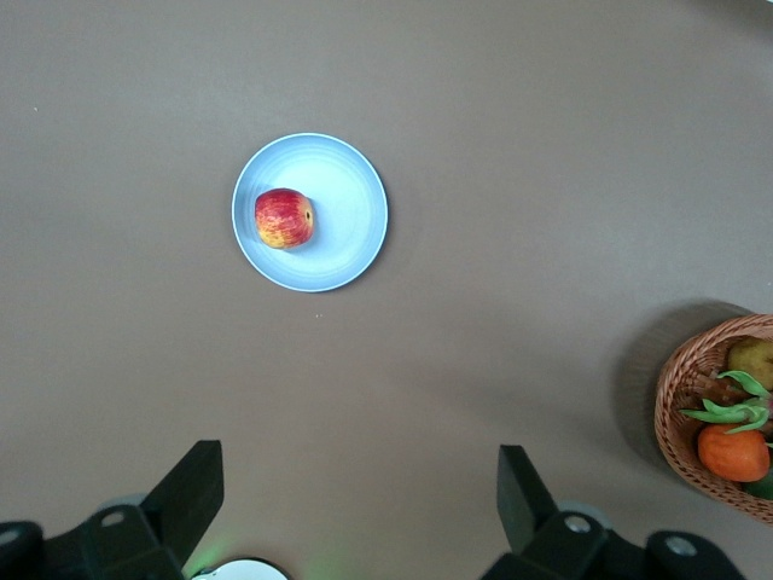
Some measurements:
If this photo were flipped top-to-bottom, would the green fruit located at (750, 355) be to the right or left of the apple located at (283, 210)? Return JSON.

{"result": "right"}

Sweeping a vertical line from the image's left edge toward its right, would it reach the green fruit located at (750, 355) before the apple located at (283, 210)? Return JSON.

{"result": "no"}

